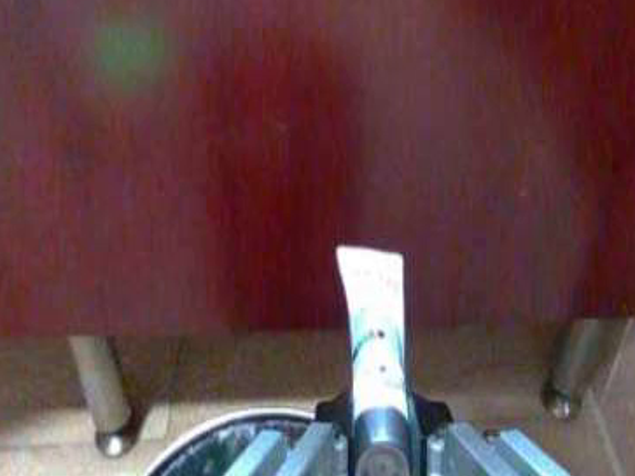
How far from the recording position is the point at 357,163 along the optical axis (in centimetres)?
50.9

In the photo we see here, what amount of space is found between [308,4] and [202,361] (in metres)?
0.519

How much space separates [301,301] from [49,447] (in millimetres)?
412

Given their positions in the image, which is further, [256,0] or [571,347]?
[571,347]

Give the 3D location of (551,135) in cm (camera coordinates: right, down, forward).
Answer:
(21.3, -7.0, 50.3)

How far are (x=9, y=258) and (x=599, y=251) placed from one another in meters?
0.582

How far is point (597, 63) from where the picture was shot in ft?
1.538

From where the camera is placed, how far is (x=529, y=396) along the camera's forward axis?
812 millimetres

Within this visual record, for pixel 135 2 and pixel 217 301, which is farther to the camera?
pixel 217 301

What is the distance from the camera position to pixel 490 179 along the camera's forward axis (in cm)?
52.3

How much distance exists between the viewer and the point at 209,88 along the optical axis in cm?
46.8

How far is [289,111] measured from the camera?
1.575 ft

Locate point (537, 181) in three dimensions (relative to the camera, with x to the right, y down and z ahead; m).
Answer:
(0.210, -0.041, 0.527)

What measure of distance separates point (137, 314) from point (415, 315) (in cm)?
29.0

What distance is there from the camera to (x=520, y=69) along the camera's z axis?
469mm

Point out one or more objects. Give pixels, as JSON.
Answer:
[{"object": "white mini tube", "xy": [371, 312]}]

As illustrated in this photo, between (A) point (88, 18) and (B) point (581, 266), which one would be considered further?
(B) point (581, 266)

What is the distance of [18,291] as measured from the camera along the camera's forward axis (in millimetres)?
564
